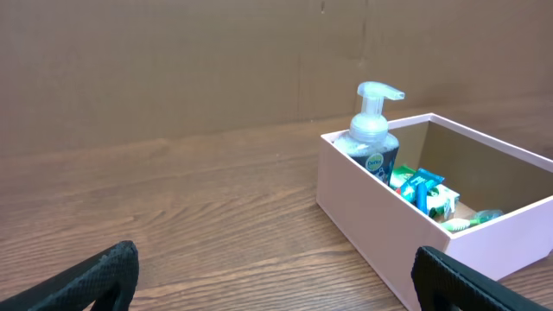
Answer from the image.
Seen from the camera, the point at x=150, y=108 lies at a depth of 22 in.
Seen from the camera, the point at x=336, y=244 lies at a depth of 13 in.
Seen from the camera, the point at x=327, y=226 lies at a depth of 14 in.
Seen from the camera, the point at x=143, y=113 lies at a depth of 22 in.
